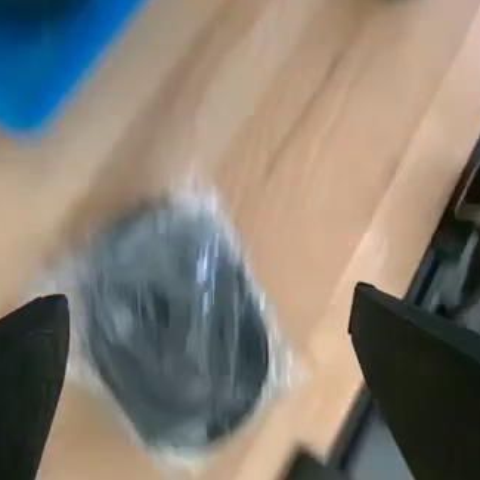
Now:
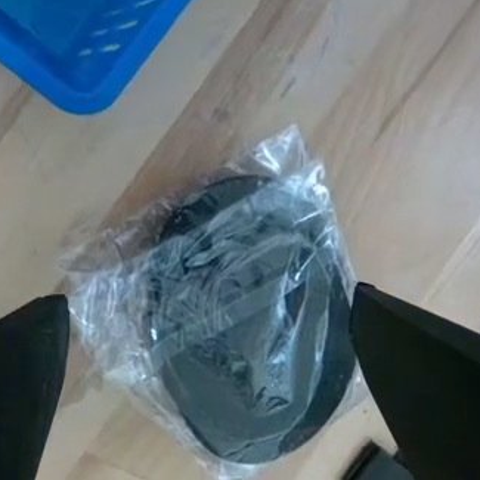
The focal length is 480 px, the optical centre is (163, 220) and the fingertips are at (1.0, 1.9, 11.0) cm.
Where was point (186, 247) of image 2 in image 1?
[117, 264]
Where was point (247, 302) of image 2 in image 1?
[170, 310]
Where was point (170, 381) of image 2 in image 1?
[110, 377]
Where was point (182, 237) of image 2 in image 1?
[112, 256]
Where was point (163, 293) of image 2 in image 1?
[100, 302]
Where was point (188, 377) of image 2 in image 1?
[124, 374]
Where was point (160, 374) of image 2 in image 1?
[100, 374]
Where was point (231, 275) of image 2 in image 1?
[154, 287]
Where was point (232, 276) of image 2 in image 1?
[156, 288]
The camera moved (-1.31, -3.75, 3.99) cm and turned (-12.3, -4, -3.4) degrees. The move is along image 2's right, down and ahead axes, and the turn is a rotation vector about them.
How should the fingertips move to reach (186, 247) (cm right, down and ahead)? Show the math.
Same point in image 1: (117, 264)
Lens distortion: small
Without the rotation = (117, 264) rotated by (12.3, 4, 3.4) degrees = (151, 159)
Disparity in y = 159 − 247 = -88 px
Pixels from centre = 159 − 220 = -61 px
Depth = (focal length × move down − pixels from centre × move ahead) / disparity = (480 × (-3.75) − (-61) × 3.99) / (-88) = (-1800 − (-243.39)) / (-88) = -1556.61 / (-88) = 17.7 cm
Right of the camera = (x − centre x) × depth / focal length = (186 − 163) × 17.7 / 480 = 0.8 cm
Down from the camera = (y − centre y) × depth / focal length = (247 − 220) × 17.7 / 480 = 1.0 cm
Offset = (right, down, depth) − fingertips = (0.8, 1.0, 17.7) − (1.0, 1.9, 11.0) = (-0.2, -0.9, 6.7) cm
Would closing now pinch that exact spot? no
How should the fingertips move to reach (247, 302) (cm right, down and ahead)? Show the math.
Same point in image 1: (170, 310)
Lens distortion: small
Without the rotation = (170, 310) rotated by (12.3, 4, 3.4) degrees = (201, 207)
Disparity in y = 207 − 302 = -95 px
Pixels from centre = 207 − 220 = -13 px
Depth = (focal length × move down − pixels from centre × move ahead) / disparity = (480 × (-3.75) − (-13) × 3.99) / (-95) = (-1800 − (-51.87)) / (-95) = -1748.13 / (-95) = 18.4 cm
Right of the camera = (x − centre x) × depth / focal length = (247 − 163) × 18.4 / 480 = 3.2 cm
Down from the camera = (y − centre y) × depth / focal length = (302 − 220) × 18.4 / 480 = 3.1 cm
Offset = (right, down, depth) − fingertips = (3.2, 3.1, 18.4) − (1.0, 1.9, 11.0) = (2.2, 1.2, 7.4) cm
Would closing now pinch that exact spot? no
